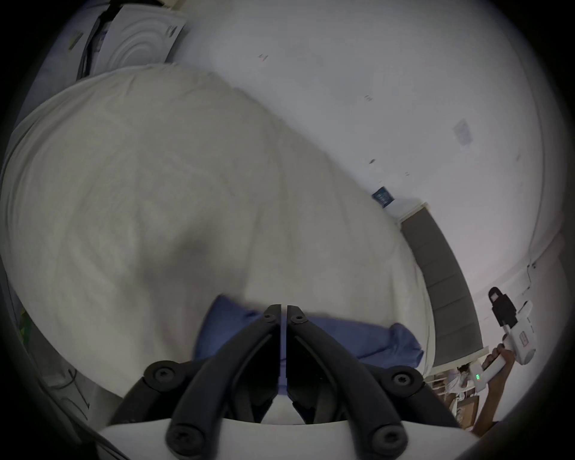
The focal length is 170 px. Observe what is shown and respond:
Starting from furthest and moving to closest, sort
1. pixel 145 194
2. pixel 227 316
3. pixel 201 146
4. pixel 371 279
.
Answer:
pixel 371 279 → pixel 201 146 → pixel 145 194 → pixel 227 316

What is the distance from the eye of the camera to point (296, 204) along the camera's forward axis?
1.351 feet

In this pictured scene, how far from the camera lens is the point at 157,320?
0.438 ft

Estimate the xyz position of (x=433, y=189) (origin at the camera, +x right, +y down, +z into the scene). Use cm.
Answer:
(121.8, -34.4, 105.4)

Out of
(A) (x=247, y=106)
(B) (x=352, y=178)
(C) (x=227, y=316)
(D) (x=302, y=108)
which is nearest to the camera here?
(C) (x=227, y=316)

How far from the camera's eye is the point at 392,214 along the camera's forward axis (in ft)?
4.251

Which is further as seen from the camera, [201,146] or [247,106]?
[247,106]

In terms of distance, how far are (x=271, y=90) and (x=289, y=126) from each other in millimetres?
262

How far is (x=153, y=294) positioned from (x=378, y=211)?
1118mm

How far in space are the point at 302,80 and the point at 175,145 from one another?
89.3 centimetres

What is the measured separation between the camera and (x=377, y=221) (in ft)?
2.690

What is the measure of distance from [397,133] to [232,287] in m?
1.244

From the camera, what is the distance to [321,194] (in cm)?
53.9

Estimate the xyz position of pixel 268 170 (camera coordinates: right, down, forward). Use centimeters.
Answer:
(-4.9, -15.6, 42.0)

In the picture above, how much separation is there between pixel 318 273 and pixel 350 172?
1000 millimetres

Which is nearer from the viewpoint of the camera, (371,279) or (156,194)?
(156,194)

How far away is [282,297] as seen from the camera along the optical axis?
0.254m

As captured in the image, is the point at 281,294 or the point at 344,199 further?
the point at 344,199

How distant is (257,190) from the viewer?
35.1cm

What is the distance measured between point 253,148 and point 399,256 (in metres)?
0.830

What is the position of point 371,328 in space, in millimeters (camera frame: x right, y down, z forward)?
(191, 223, 316)

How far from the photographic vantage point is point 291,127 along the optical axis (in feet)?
3.023

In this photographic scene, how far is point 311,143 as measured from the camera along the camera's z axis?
2.933 ft
